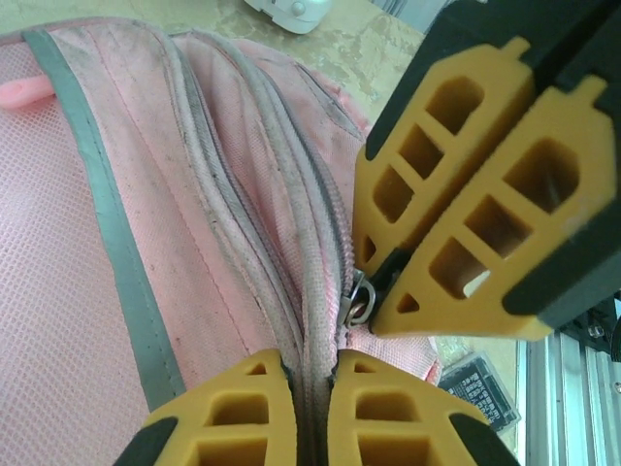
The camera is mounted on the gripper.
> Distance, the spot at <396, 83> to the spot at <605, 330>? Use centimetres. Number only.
33.8
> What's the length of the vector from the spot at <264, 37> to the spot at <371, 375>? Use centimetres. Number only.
40.1
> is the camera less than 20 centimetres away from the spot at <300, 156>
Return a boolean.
True
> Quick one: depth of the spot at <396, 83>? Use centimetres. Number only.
44.7
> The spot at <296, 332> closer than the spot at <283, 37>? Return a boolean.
True
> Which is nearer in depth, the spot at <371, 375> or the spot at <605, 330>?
spot at <371, 375>
